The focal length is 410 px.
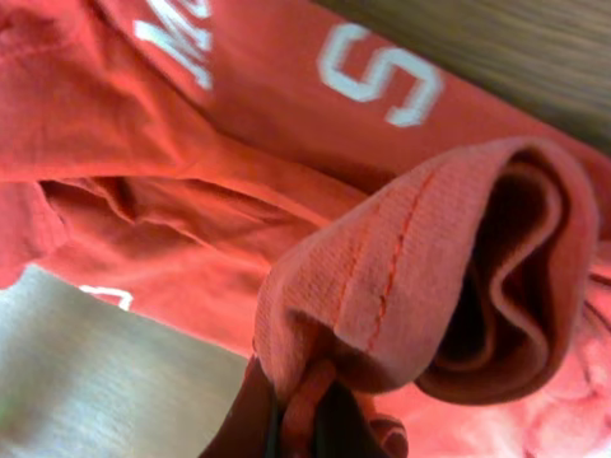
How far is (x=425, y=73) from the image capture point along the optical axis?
0.17m

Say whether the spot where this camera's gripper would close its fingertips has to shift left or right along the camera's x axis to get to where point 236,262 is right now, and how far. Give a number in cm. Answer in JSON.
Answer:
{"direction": "left", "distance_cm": 3.5}

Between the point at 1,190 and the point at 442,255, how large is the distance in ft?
0.83

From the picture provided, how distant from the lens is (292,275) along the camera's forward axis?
0.09 meters

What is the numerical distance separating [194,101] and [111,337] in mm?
186

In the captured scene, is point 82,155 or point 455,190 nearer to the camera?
point 455,190

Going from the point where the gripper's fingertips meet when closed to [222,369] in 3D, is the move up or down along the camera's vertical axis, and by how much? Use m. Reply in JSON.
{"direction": "down", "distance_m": 0.058}

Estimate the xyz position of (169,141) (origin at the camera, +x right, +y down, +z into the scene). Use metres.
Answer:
(-0.067, -0.043, 0.201)

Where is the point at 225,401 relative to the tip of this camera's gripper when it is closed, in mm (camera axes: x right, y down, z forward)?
(-51, 82, 183)

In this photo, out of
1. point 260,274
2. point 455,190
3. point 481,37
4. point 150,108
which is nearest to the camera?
point 455,190

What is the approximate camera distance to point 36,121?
0.679 feet

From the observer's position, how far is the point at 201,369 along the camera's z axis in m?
0.28

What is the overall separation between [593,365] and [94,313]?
29.5 cm

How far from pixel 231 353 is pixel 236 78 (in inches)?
6.57

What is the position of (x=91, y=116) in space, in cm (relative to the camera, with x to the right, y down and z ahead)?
(-10.9, -5.7, 20.5)

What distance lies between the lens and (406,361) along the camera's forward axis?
0.273ft

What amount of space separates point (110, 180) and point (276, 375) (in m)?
0.18

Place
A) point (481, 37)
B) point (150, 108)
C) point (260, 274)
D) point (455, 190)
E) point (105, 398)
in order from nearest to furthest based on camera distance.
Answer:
point (455, 190) → point (481, 37) → point (150, 108) → point (260, 274) → point (105, 398)

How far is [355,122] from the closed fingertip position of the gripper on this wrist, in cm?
12.7

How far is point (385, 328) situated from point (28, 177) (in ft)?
0.70

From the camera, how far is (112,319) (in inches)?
11.20

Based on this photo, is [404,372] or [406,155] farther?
[406,155]

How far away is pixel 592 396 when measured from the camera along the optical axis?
7.60 inches

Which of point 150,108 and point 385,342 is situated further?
point 150,108

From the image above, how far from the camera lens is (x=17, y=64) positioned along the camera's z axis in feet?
0.69

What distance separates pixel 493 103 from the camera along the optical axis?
0.17 m

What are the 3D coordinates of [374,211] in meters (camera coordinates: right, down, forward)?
(0.013, -0.003, 0.080)
